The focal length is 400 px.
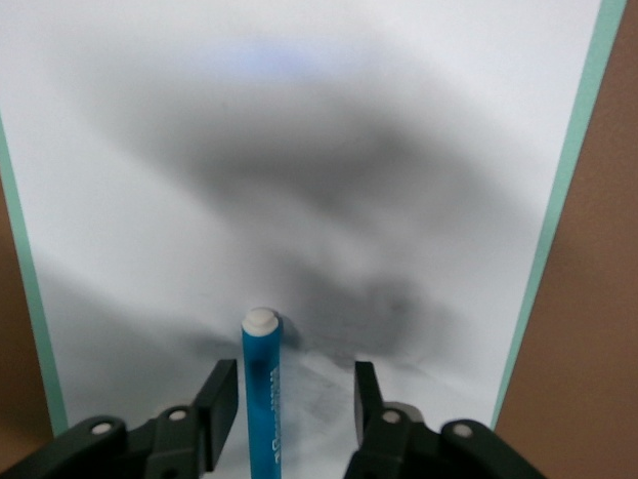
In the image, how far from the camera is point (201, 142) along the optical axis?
15.1 cm

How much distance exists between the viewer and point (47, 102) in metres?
0.150

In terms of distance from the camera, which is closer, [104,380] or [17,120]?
[17,120]

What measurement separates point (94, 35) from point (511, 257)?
0.178m

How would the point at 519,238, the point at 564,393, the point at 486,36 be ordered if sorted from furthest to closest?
1. the point at 564,393
2. the point at 519,238
3. the point at 486,36

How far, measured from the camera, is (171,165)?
15.5 cm

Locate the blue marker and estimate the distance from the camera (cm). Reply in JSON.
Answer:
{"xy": [263, 401], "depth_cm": 17.5}

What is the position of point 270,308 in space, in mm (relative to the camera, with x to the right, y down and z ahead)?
(-21, 30, 174)

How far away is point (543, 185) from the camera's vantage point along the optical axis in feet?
0.489

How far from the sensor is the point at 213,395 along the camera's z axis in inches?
5.11

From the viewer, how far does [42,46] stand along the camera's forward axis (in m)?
0.143

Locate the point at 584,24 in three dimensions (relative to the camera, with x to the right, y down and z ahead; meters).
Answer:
(0.089, -0.072, 0.131)

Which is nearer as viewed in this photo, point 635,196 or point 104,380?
point 635,196

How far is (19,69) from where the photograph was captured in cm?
14.6

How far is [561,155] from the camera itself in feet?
0.476

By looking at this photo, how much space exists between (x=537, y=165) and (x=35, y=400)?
257 millimetres

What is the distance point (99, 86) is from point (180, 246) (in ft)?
0.220

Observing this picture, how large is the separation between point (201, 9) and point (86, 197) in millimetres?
86
